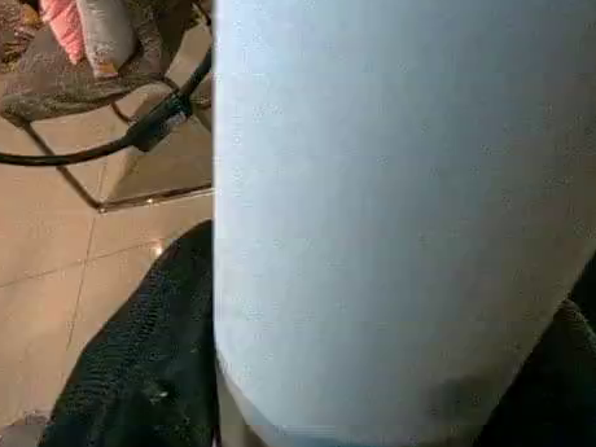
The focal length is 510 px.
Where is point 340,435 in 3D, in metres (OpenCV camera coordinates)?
(0.005, 0.028, 0.068)

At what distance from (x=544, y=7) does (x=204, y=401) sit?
6.2cm

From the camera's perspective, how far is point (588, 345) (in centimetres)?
7.3

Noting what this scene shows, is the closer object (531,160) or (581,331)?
(531,160)

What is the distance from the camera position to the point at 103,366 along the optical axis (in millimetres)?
69

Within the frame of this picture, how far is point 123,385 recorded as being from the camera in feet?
0.217

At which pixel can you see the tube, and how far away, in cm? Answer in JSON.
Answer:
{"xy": [398, 145], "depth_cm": 4.6}

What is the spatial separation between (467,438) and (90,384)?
53mm

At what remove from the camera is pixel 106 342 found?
0.238 ft

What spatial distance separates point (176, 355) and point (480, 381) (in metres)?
0.040

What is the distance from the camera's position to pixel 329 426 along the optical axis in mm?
67

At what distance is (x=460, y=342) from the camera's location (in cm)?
5.9

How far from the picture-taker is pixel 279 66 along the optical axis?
47 millimetres

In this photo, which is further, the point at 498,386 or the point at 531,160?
the point at 498,386

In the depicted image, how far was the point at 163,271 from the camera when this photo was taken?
0.084m

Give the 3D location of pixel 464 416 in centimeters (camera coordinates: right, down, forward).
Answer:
(2.2, 2.6, 7.0)
